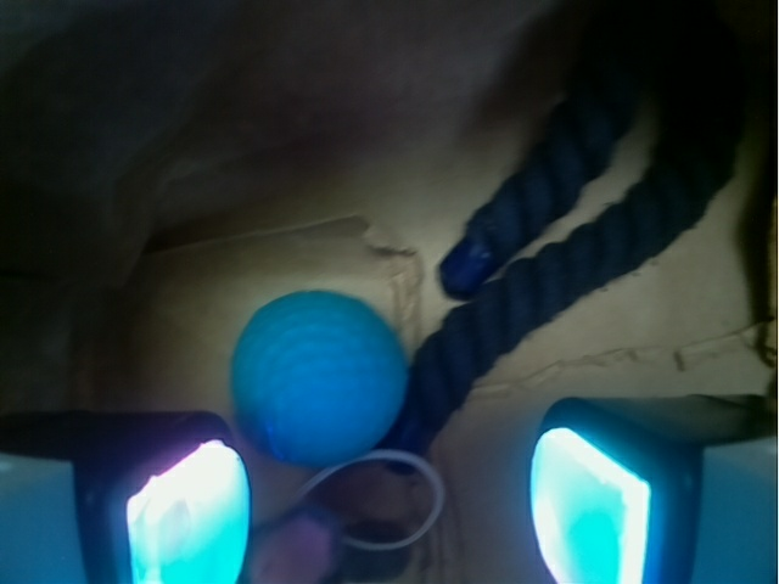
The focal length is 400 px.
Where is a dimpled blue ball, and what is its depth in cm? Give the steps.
Location: (320, 371)
Edges: (320, 291), (320, 466)
Span in pixels = 466 − 291 = 175 px
True span ≈ 3.7 cm
Depth = focal length × true span ÷ span in pixels = 400 × 3.7 ÷ 175 = 8.5 cm
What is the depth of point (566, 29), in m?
0.094
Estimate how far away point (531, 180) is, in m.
0.097
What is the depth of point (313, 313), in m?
0.081
